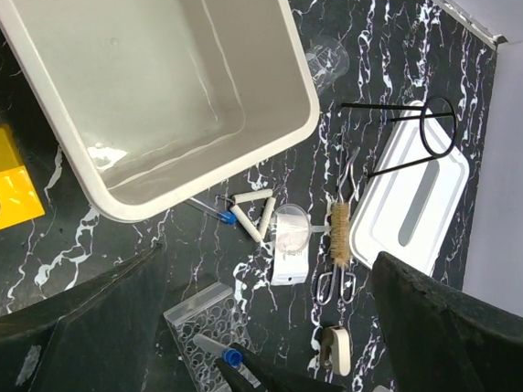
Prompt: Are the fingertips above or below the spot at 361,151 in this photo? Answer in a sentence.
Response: The fingertips appear below the spot at 361,151 in the photo.

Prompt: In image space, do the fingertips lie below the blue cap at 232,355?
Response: No.

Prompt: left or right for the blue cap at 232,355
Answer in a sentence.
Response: Compared with the jaws, the blue cap at 232,355 is off to the left.

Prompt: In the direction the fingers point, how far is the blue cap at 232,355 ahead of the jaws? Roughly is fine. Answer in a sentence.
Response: The approach depth from the fingertips to the blue cap at 232,355 is about 4cm.

